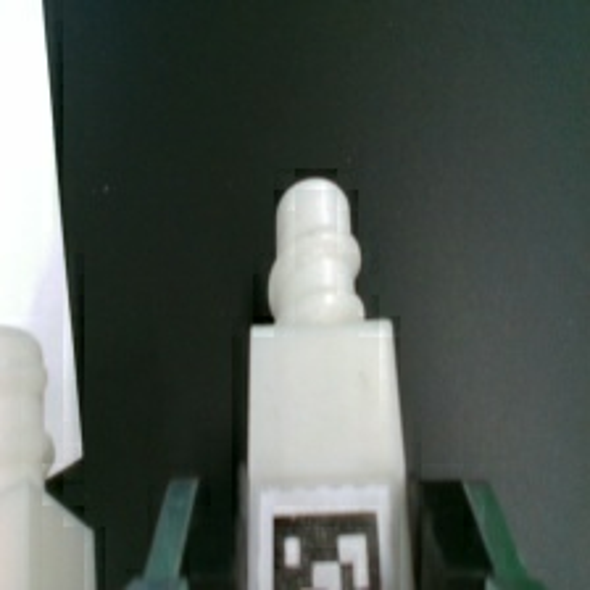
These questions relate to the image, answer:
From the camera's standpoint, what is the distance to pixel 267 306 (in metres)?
0.124

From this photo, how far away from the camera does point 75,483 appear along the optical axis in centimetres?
11.0

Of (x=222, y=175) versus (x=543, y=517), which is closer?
(x=543, y=517)

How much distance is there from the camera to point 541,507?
109mm

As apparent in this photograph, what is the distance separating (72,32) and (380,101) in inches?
4.39

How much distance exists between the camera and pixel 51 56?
14.9cm

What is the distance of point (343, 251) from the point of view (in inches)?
3.92

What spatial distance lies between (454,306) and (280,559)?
0.240ft

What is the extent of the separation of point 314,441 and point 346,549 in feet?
0.041

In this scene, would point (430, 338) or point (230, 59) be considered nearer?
point (430, 338)

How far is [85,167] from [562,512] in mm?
151

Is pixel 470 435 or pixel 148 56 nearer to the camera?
pixel 470 435

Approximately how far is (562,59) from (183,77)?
13.4 cm

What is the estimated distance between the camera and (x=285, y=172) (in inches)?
5.35

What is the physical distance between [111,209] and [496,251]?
0.394ft

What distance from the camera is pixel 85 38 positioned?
0.494 feet

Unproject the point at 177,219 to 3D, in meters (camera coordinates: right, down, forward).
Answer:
(-0.038, -0.012, 0.131)

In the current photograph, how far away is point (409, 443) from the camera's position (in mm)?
113

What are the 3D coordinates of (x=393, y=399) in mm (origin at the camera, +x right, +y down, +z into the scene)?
(19, 12, 83)

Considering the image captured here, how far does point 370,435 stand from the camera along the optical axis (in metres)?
0.081

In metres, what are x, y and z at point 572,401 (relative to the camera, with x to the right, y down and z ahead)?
(0.076, 0.017, 0.116)
